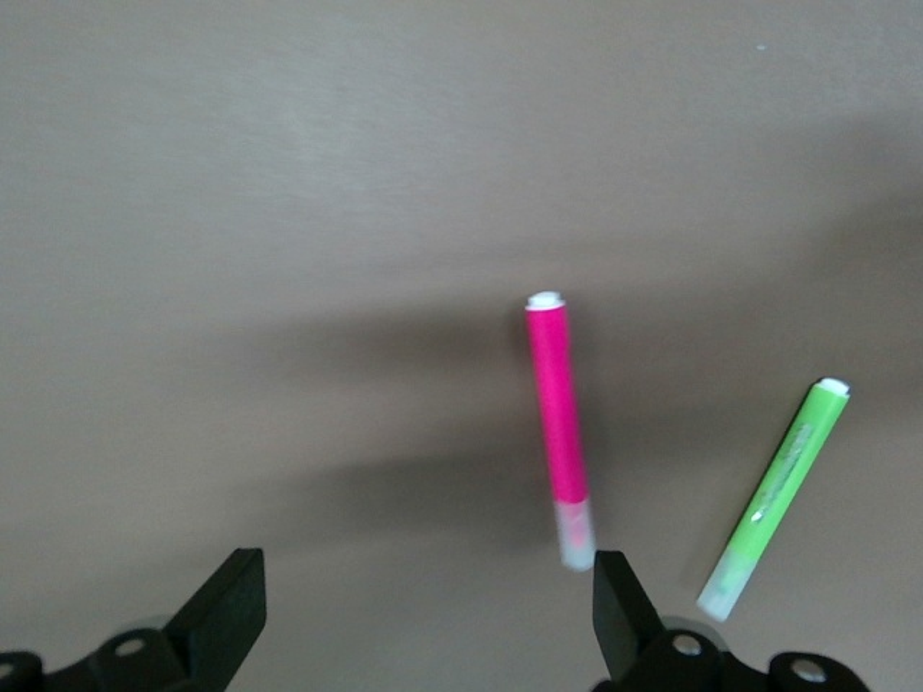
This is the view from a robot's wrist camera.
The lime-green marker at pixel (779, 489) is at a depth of 27 centimeters.
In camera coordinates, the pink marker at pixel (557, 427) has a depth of 25 centimeters.
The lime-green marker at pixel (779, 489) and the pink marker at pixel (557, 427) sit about 12 centimeters from each other.
